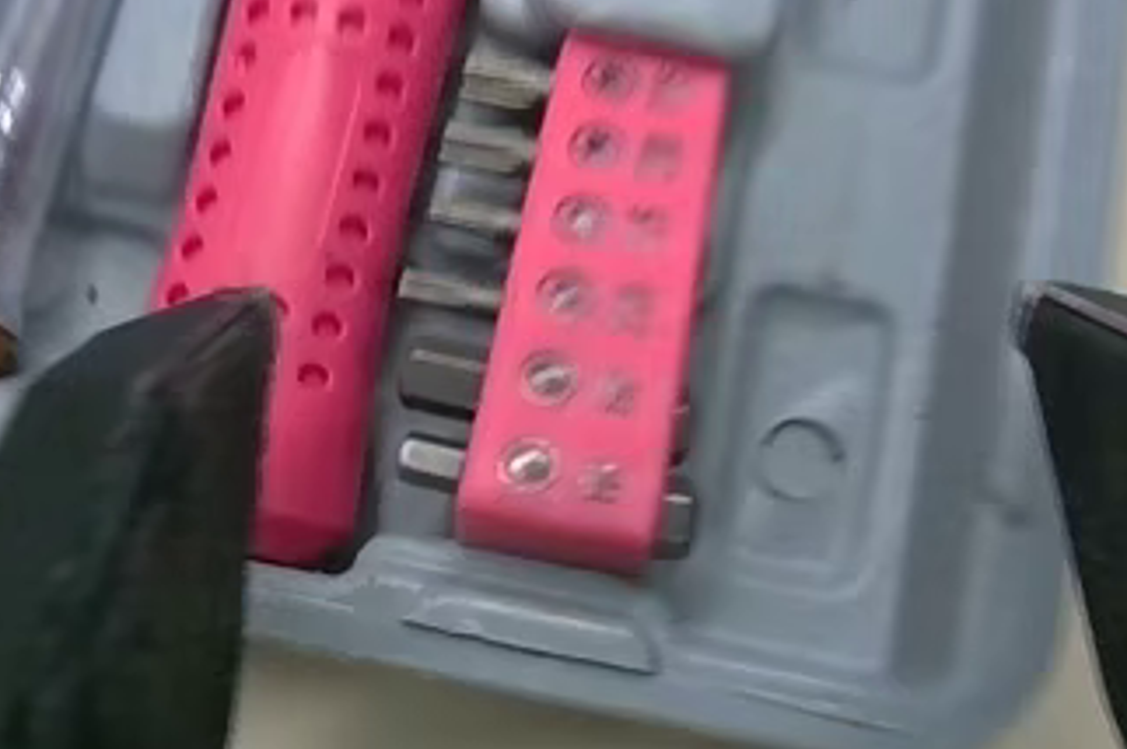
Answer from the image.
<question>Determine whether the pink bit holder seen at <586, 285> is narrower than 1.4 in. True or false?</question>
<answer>true</answer>
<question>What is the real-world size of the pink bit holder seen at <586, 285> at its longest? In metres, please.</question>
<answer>0.048 m</answer>
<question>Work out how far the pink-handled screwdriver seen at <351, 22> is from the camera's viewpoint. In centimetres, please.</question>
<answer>12.8 cm</answer>
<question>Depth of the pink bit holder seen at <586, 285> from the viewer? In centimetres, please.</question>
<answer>12.2 cm</answer>
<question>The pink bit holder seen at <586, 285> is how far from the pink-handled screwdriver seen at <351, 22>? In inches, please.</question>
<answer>1.3 in</answer>
